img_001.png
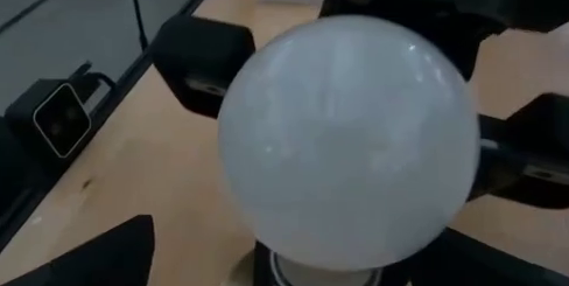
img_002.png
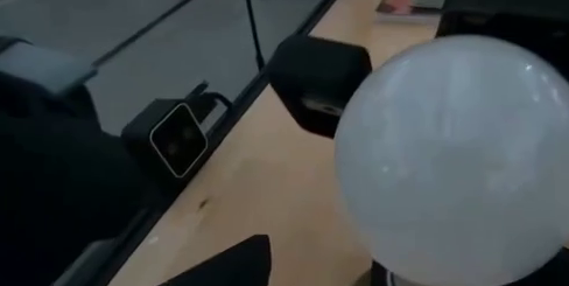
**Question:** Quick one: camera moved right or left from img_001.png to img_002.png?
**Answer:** left

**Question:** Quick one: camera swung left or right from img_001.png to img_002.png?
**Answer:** left

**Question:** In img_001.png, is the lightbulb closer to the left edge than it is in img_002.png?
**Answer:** yes

